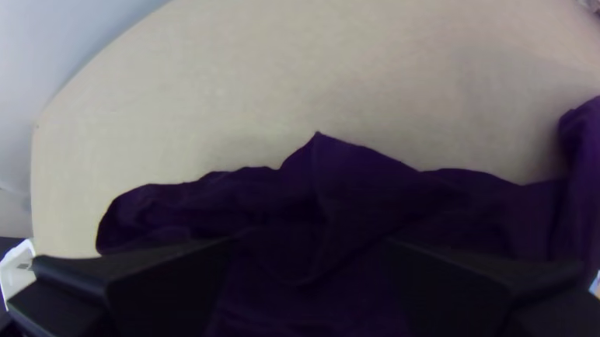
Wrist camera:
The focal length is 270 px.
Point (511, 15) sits 0.193 m from the camera.
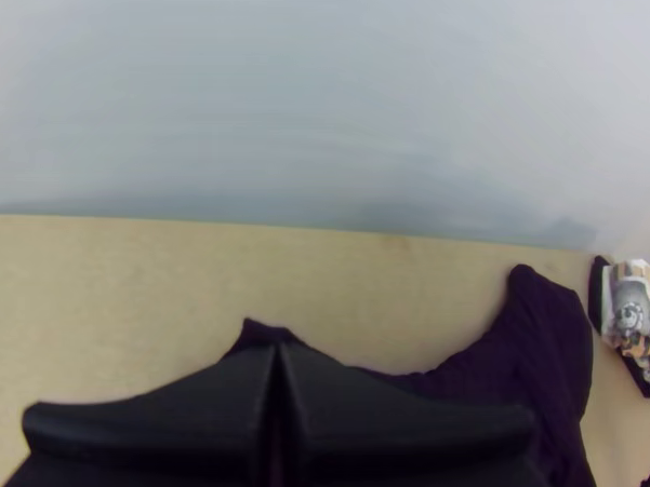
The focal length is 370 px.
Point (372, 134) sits 0.370 m from the camera.
